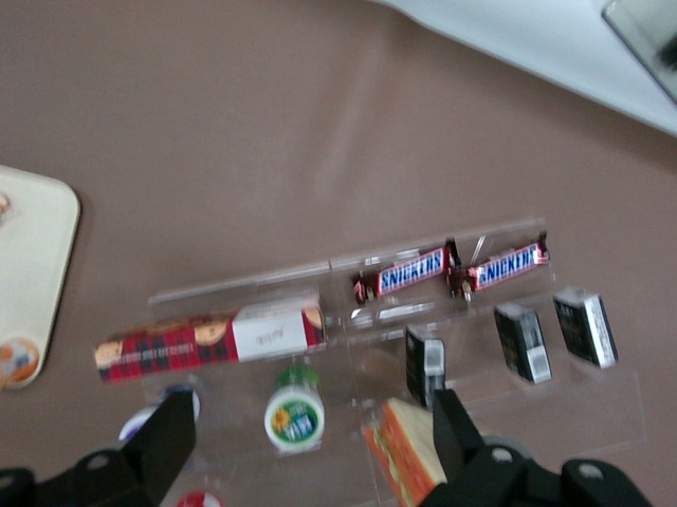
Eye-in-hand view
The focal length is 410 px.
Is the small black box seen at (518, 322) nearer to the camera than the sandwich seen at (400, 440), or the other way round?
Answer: The sandwich, by the look of it.
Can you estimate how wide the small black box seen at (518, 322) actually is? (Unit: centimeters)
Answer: I'd put it at 4.3 centimeters.
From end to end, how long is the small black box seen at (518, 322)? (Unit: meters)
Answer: It comes to about 0.082 meters.
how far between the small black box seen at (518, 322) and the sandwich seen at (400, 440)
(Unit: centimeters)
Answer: Estimated: 17.0 centimeters.
